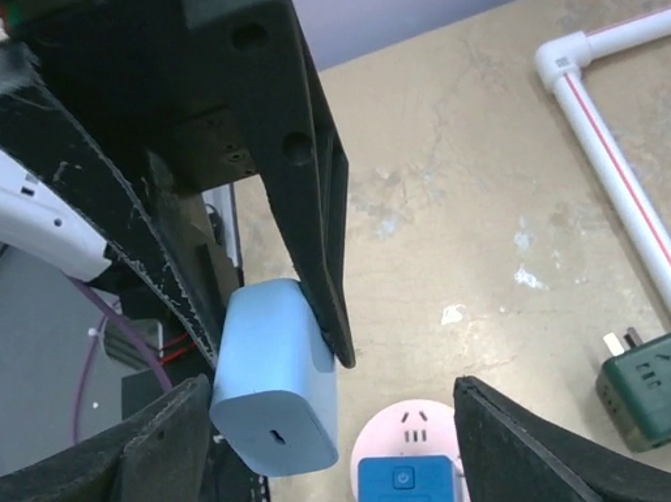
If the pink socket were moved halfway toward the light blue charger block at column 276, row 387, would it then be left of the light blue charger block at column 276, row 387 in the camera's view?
no
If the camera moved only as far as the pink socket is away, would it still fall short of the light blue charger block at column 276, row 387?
no
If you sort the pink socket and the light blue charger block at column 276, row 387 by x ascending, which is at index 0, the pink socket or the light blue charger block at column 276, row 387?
the light blue charger block
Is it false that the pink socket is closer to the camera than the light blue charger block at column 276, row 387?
yes
